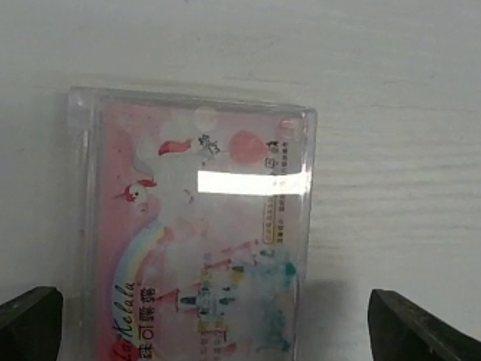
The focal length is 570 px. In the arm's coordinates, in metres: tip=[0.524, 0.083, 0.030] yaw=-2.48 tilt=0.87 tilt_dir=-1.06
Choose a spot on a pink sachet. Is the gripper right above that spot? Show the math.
Pink sachet: at (190, 334)
Spot straight below the gripper: (213, 302)
Offset right in the picture ~ -0.006 m
Offset up in the picture ~ -0.008 m
Picture right, in the arm's axes = (cos(yaw), sin(yaw)) = (cos(-2.48), sin(-2.48)) = (-0.789, -0.614)
Picture up, in the arm's axes = (-sin(yaw), cos(yaw)) = (0.614, -0.789)
Move = offset right * picture right + offset up * picture up = -0.006 * (-0.789, -0.614) + (-0.008) * (0.614, -0.789) = (0.000, 0.010) m
Goal = tip + move = (0.524, 0.083) + (0.000, 0.010) = (0.524, 0.093) m
Length of the move = sqrt(0.000**2 + 0.010**2) = 0.010 m
Lined up (within 0.02 m)? 0.010 < 0.02, so yes
